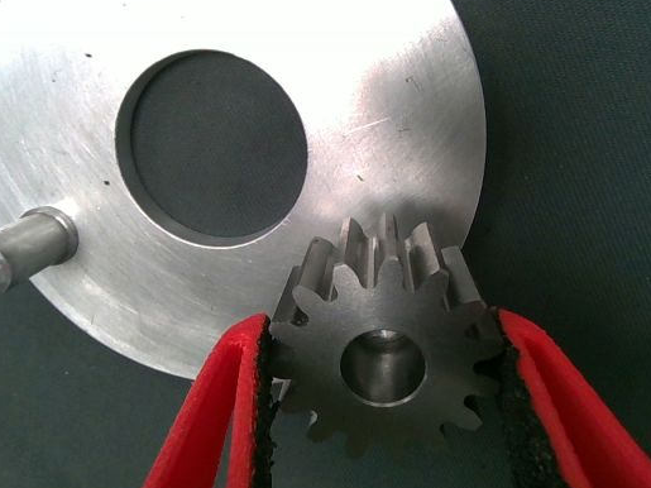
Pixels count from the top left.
[request] How much jaw opening does the gear require, in millimeters? Roughly is fine. Digits only.
[reply] 39
[request] How far is the gear from where the picture was taken, in millimeters? Roughly is fine. Digits only.
[reply] 83
